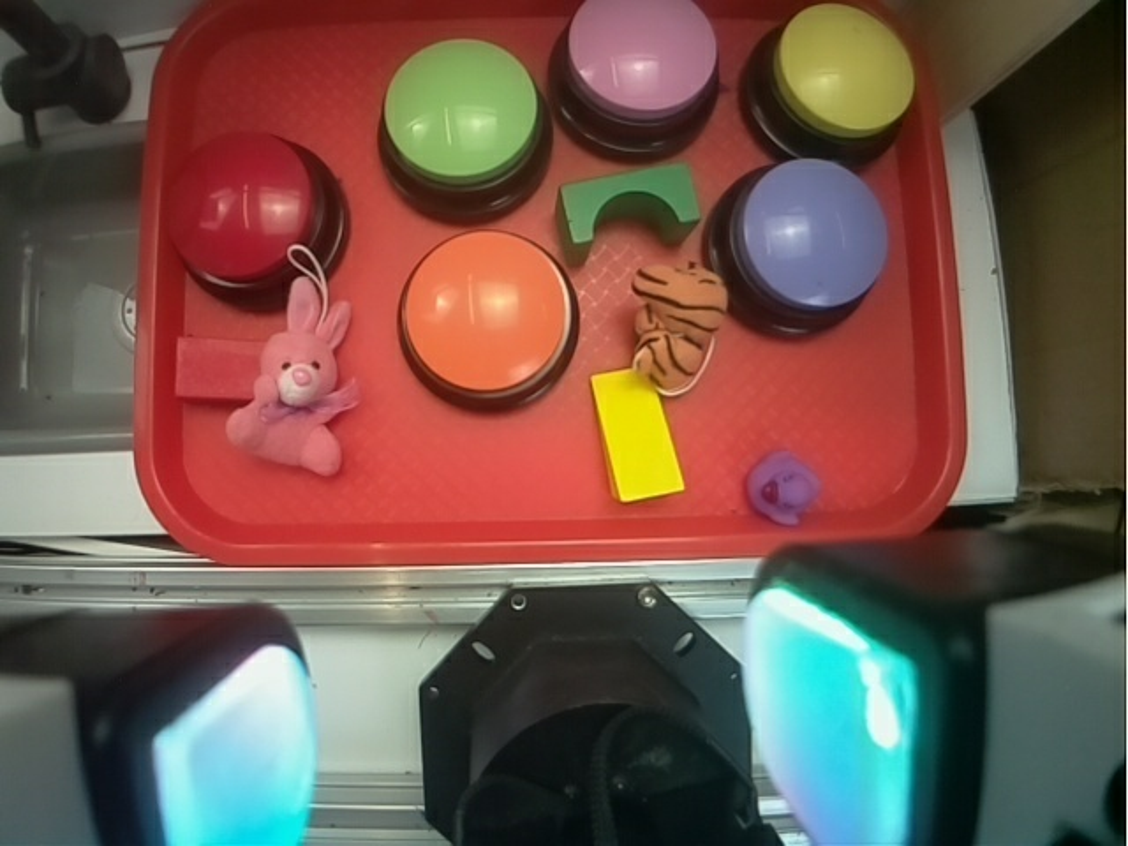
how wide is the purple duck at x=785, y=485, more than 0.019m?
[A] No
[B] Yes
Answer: B
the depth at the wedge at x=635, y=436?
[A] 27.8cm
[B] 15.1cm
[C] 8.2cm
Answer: A
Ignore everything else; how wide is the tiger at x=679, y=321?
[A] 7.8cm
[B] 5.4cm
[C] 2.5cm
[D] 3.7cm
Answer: D
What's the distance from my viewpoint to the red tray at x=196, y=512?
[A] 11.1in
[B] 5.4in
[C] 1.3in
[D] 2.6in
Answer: A
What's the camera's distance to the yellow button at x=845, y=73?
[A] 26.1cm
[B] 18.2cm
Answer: A
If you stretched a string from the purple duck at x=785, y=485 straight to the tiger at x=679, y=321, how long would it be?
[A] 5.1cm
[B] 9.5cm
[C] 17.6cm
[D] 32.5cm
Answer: B
